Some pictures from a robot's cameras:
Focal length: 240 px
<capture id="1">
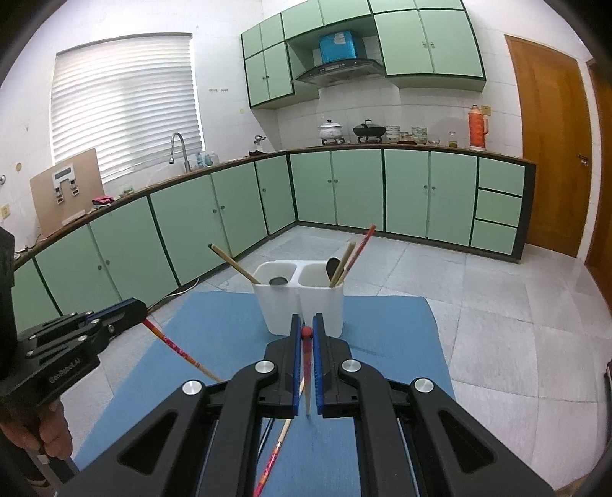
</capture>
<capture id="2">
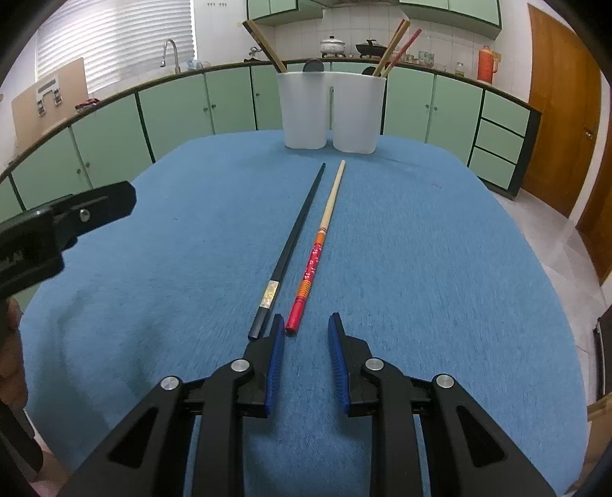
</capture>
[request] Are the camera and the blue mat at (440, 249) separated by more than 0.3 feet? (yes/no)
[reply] yes
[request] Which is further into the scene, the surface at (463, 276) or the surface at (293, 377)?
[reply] the surface at (463, 276)
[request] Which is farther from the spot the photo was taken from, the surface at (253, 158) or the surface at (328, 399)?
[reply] the surface at (253, 158)
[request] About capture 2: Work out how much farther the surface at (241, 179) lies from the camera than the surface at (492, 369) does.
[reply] 0.6 feet
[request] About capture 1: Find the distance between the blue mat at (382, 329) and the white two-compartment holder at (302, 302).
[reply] 0.5 feet
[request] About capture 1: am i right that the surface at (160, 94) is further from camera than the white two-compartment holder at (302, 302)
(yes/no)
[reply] yes
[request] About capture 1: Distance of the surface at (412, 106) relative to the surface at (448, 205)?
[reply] 3.4 feet
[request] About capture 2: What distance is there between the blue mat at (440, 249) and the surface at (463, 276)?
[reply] 0.1 feet
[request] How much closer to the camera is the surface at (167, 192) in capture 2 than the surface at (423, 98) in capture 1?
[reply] 4.3 feet
